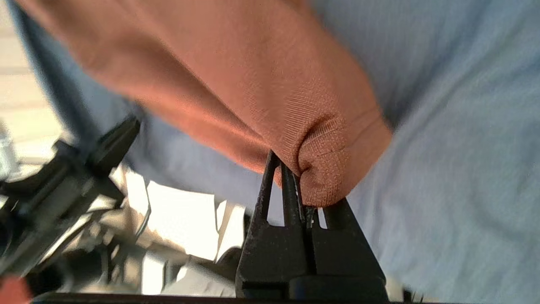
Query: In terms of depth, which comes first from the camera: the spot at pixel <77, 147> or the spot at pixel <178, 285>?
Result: The spot at pixel <77, 147>.
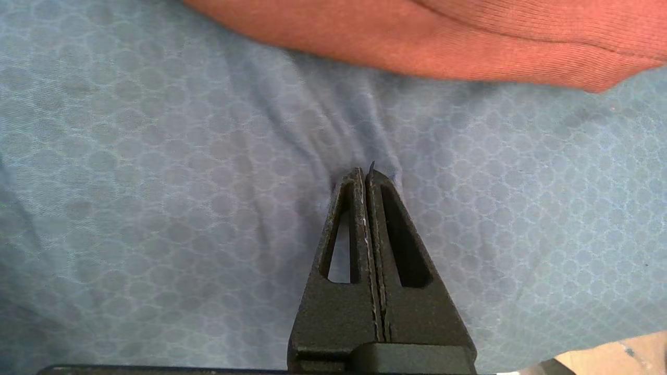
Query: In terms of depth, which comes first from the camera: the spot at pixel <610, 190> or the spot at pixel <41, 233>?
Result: The spot at pixel <41, 233>.
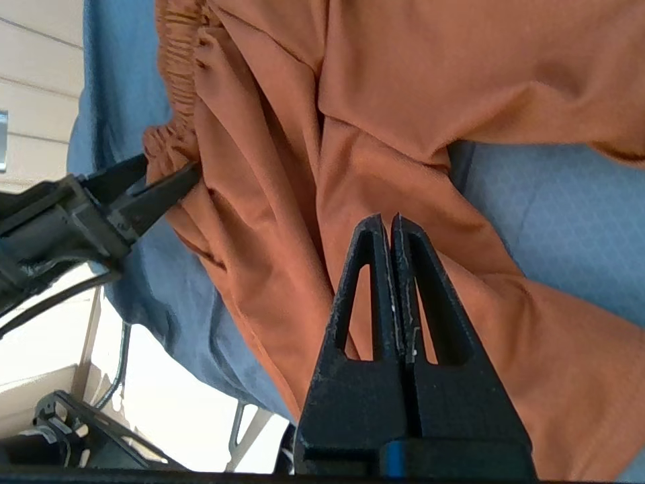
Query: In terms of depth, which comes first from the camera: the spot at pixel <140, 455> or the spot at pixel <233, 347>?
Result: The spot at pixel <233, 347>.
